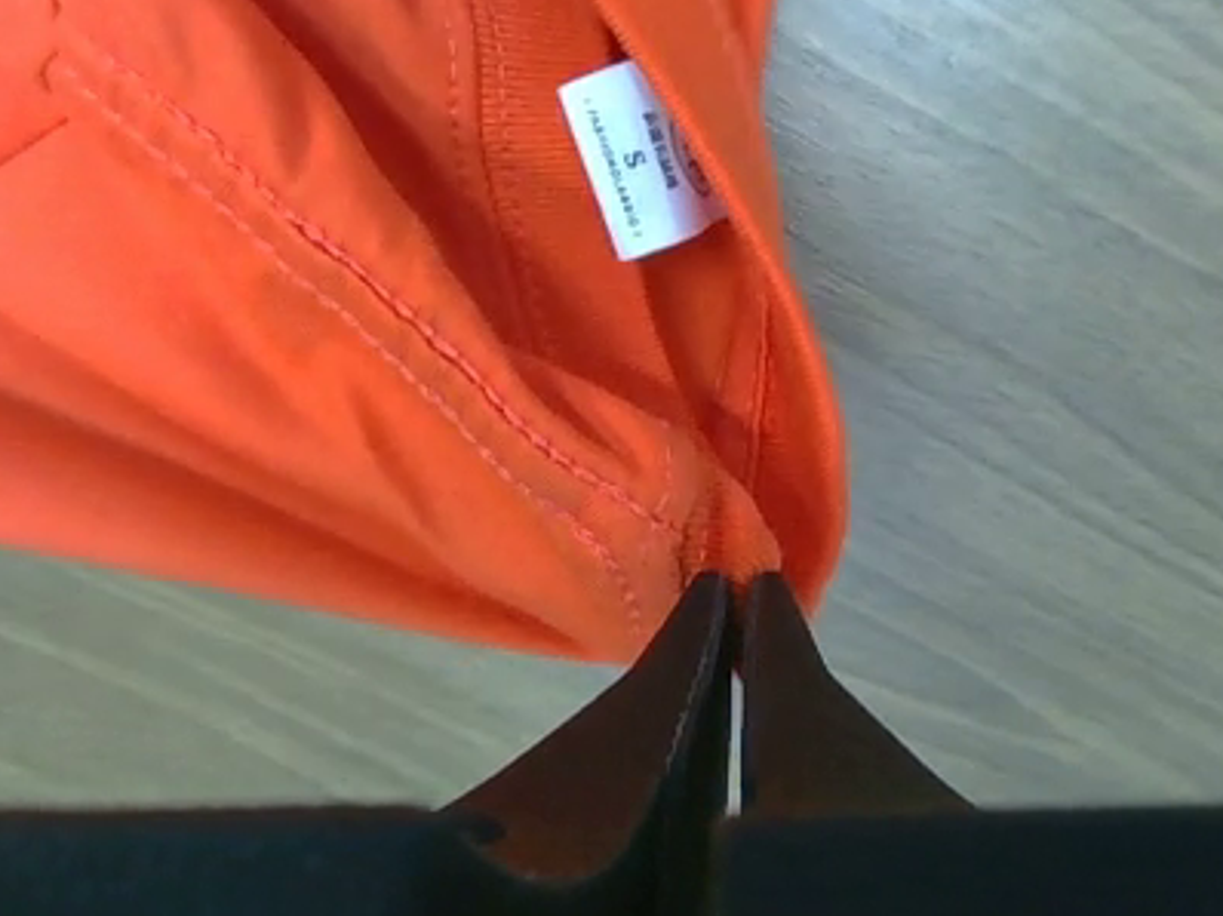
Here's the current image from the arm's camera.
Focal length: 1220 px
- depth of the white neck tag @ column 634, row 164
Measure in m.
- That's 0.172 m.
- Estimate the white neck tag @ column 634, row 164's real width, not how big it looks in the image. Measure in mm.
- My estimate is 14 mm.
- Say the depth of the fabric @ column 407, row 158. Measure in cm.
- Maybe 18.0 cm.
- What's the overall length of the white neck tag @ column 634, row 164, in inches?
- Best guess, 1.0 in.
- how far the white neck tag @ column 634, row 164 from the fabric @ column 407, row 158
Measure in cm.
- Roughly 3.6 cm.
